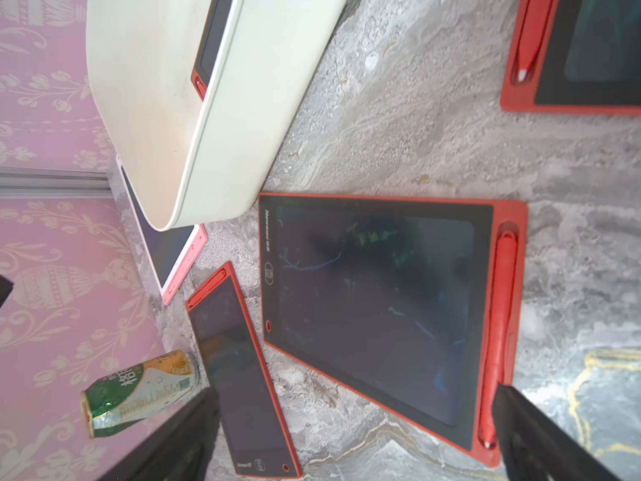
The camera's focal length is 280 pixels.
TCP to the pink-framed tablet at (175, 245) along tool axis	29cm
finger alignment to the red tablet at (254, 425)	12cm to the left, 23cm down
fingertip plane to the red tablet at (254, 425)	14cm
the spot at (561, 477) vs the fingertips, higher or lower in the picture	lower
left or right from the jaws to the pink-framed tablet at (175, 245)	left
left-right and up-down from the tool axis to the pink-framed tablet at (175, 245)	26cm to the left, 9cm down
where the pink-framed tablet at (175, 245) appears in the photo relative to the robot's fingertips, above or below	above
